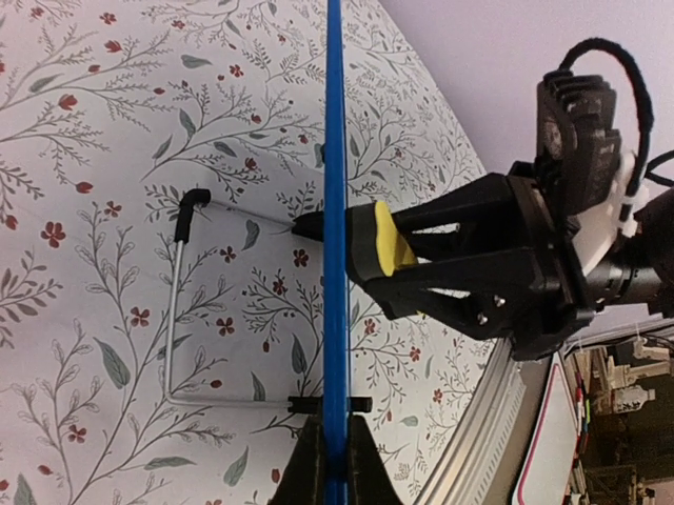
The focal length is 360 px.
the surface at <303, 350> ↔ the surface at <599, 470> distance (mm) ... 3861
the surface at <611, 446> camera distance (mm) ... 3167
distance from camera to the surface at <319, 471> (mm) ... 67
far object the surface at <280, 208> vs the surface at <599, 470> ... surface at <599, 470>
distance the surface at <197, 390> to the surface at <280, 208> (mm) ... 166
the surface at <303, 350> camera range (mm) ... 281
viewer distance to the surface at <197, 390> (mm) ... 215
